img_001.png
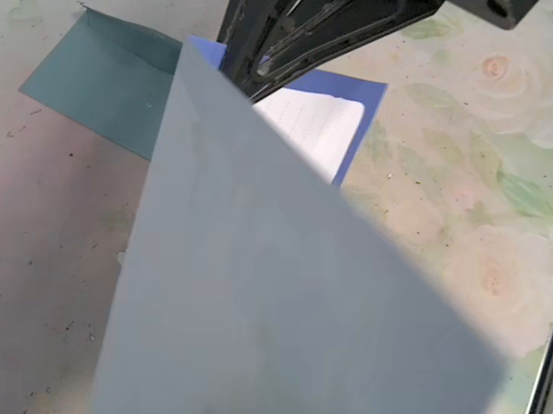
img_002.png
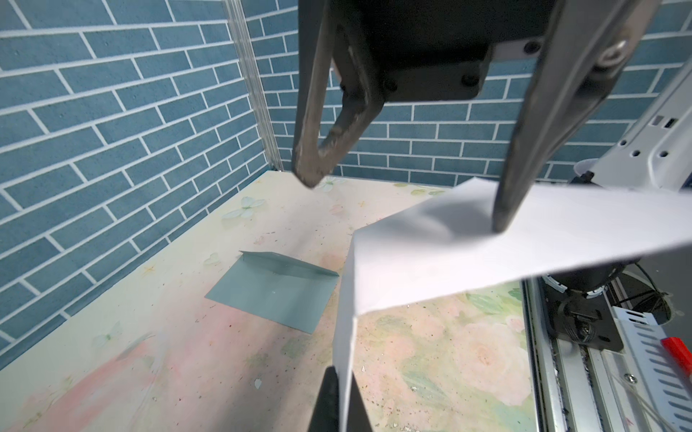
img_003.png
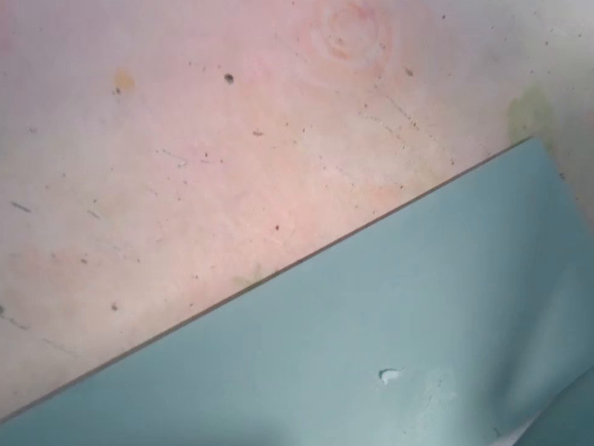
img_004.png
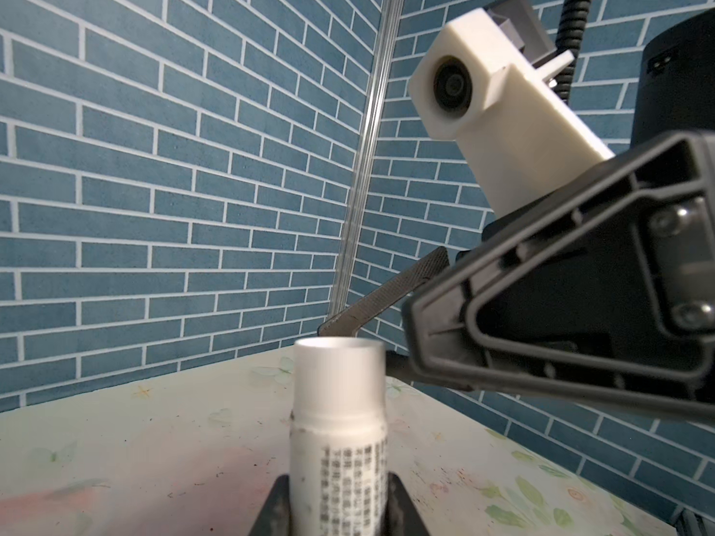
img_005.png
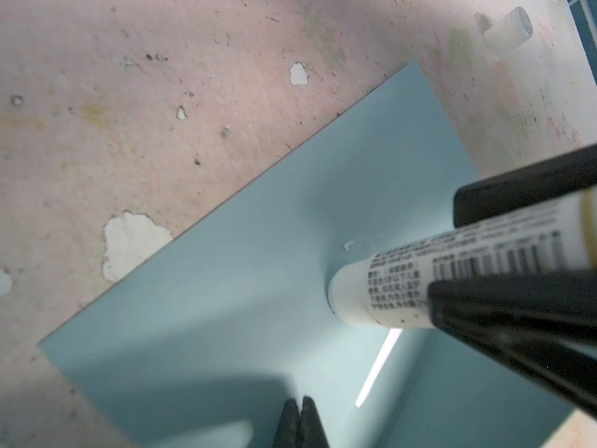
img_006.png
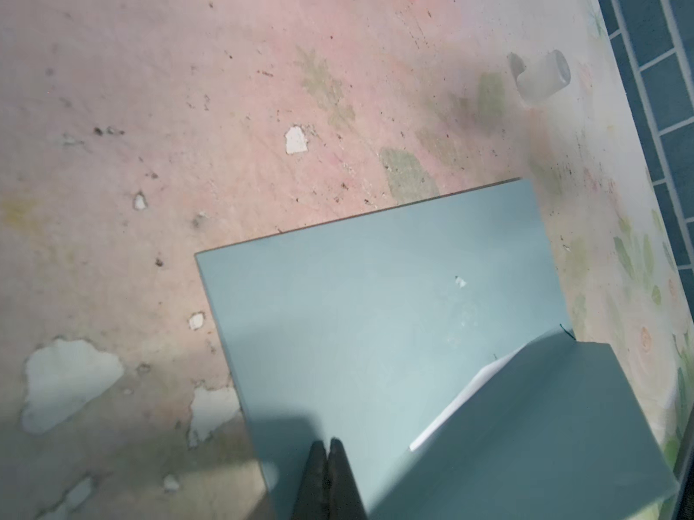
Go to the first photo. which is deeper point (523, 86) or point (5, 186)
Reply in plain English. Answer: Point (523, 86) is further away.
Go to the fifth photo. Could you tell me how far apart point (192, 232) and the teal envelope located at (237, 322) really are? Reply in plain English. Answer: About 3.2 cm apart.
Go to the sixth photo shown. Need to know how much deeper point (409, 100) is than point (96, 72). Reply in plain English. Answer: About 8.1 cm.
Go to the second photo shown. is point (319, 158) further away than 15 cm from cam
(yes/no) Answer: no
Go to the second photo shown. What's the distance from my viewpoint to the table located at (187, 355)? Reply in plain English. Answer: Somewhere near 36.0 cm.
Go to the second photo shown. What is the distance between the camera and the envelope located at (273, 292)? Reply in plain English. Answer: Maybe 43.0 cm.
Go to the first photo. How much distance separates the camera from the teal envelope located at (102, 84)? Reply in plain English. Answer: Estimated at 44.9 cm.
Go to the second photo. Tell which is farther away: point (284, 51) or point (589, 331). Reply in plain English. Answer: Point (284, 51) is deeper.
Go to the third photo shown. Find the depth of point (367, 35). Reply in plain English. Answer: It's about 18.0 cm away.
